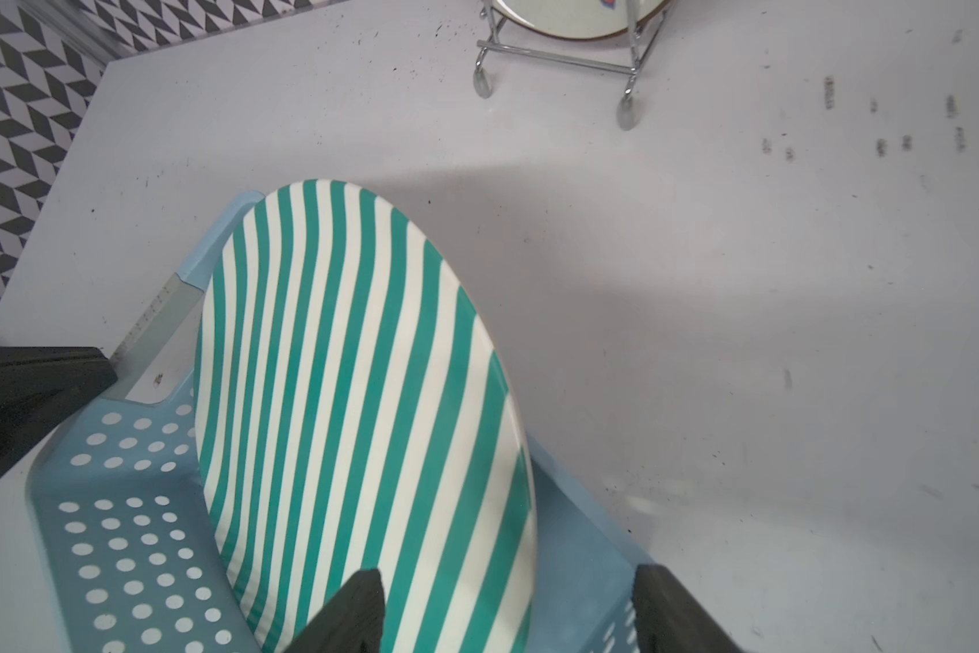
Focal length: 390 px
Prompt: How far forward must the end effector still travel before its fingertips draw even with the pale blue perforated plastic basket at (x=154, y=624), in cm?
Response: 5.9

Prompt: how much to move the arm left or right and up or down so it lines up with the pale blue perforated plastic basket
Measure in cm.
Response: left: 17.0 / down: 12.2

